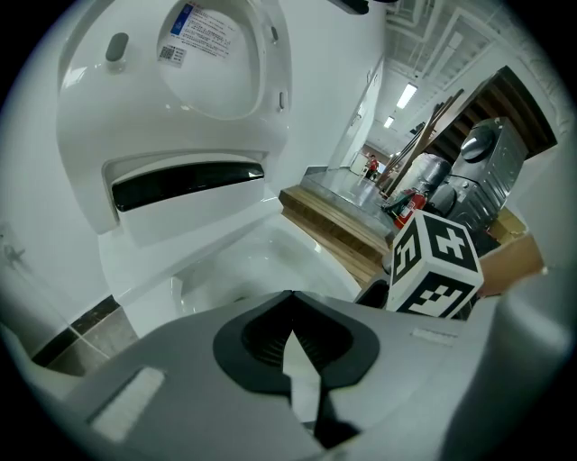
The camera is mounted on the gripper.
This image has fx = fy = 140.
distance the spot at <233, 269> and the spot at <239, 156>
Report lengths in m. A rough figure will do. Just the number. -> 0.29
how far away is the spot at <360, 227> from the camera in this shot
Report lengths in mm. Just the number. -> 1025
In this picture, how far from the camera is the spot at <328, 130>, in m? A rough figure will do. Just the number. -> 1.06
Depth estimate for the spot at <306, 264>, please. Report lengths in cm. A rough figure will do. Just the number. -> 35
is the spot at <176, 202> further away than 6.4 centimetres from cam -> Yep.
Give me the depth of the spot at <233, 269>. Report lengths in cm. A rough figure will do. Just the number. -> 35
